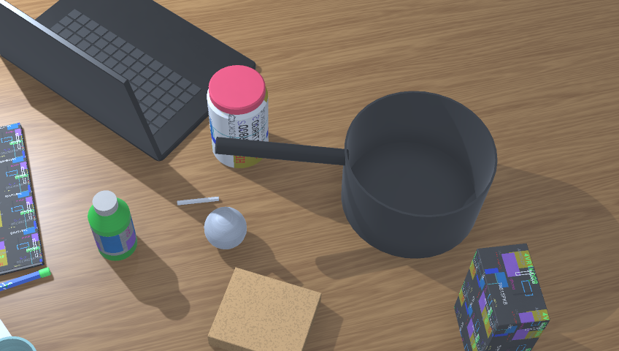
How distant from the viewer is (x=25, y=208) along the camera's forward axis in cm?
121.5

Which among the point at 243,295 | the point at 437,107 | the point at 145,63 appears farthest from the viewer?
the point at 145,63

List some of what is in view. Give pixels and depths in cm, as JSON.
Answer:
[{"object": "laptop", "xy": [133, 49], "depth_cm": 137.4}, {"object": "bottle", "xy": [112, 226], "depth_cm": 112.1}]

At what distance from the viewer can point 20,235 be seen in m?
1.191

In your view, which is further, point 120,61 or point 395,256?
point 120,61

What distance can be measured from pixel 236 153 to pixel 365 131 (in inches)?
8.13

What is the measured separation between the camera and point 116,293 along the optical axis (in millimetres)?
1161

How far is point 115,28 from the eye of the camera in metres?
1.397

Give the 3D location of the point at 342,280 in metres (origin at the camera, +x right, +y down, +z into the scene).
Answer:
(0.044, 0.139, 1.183)

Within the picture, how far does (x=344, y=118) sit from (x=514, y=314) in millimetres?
452

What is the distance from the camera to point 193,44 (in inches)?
54.51

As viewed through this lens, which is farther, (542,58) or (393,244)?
(542,58)

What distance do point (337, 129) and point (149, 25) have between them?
0.350 metres

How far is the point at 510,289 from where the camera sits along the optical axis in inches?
39.58

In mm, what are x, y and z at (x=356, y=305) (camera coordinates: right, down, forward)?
(62, 169, 1163)

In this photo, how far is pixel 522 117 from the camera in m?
1.343

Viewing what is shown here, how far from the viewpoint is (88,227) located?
1.213 m

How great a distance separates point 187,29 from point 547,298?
67.8 cm
